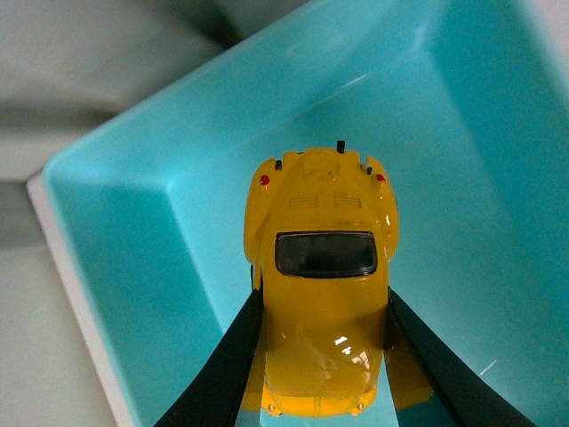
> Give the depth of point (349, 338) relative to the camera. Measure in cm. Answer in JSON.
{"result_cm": 8.7}
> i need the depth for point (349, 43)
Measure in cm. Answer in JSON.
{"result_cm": 19.6}
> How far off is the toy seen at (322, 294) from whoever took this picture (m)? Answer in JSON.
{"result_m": 0.086}
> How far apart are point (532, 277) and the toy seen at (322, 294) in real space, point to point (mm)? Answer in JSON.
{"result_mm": 210}
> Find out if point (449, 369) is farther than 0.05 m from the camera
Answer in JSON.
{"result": true}
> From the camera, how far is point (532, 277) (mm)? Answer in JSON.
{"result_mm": 229}
